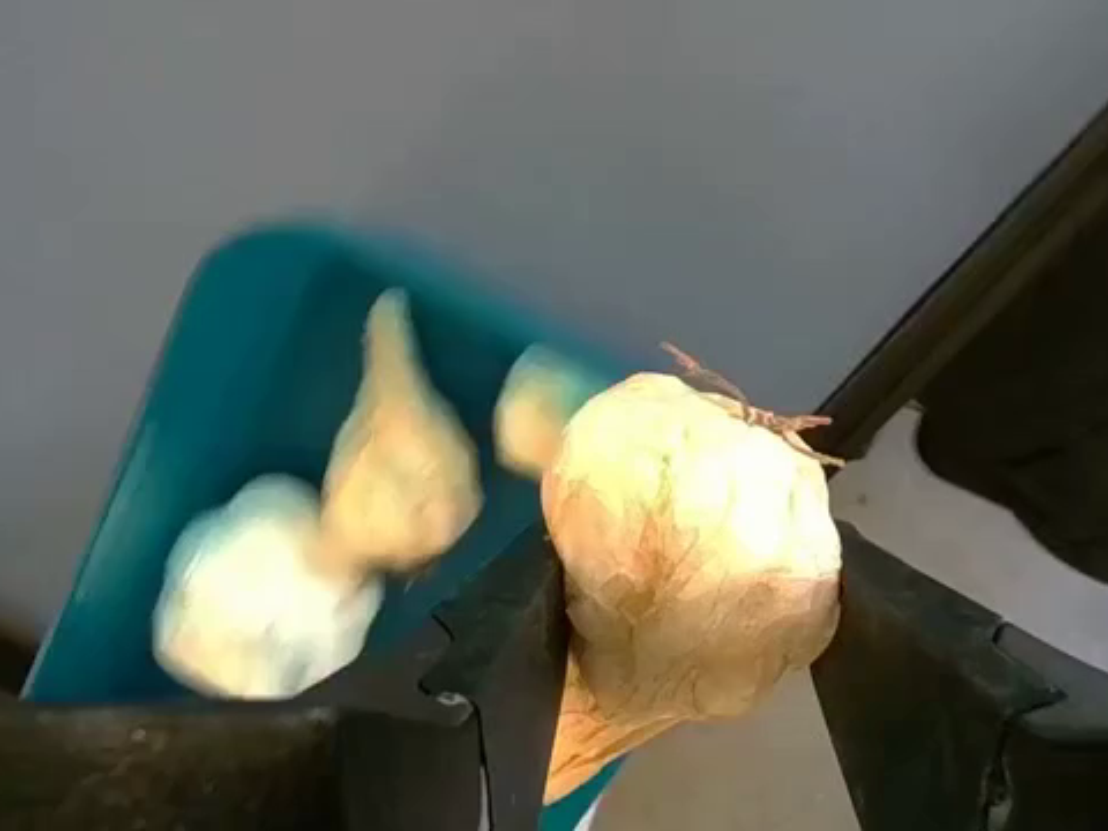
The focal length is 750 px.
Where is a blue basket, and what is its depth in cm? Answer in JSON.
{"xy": [257, 372], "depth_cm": 18.8}
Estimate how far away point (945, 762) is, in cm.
6.6
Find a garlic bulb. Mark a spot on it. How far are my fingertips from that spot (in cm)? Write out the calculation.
Where the fingertips would meet: pixel (665, 553), depth ~ 11.0 cm
Garlic bulb: pixel (693, 532), depth ~ 8.4 cm
Forward = object depth - fingertip depth = 8.4 - 11.0 = -2.6 cm
Right of the fingertips ~ 0.1 cm
Down from the fingertips ~ -0.7 cm
Distance = sqrt(forward**2 + right**2 + down**2) = sqrt((-2.6)**2 + 0.1**2 + (-0.7)**2) = 2.7 cm
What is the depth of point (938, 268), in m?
0.22
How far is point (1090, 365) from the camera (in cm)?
24.4
